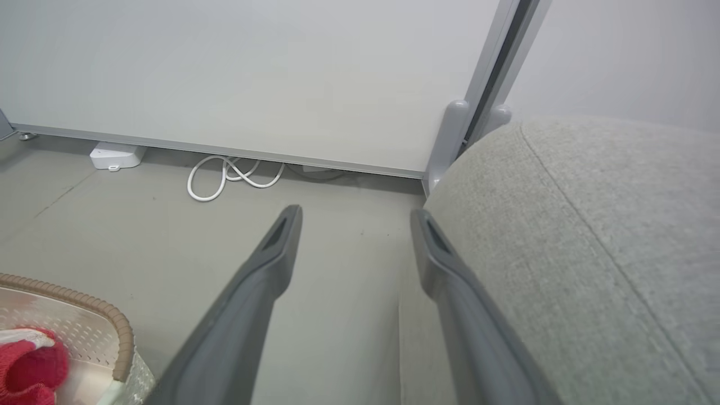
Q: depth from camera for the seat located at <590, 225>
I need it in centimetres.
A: The z-distance from the camera to the seat located at <590, 225> is 12.5 centimetres.
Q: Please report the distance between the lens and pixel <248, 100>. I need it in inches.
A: In this image, the depth of pixel <248, 100> is roughly 20.1 inches.
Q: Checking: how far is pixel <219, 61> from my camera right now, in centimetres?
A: Looking through the camera, pixel <219, 61> is about 46.5 centimetres away.
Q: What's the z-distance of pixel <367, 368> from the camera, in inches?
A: The range from the camera to pixel <367, 368> is 14.7 inches.
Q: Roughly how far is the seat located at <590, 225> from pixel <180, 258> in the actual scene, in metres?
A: The real-world distance between the seat located at <590, 225> and pixel <180, 258> is approximately 0.538 metres.
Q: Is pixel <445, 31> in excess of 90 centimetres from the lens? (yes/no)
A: No.
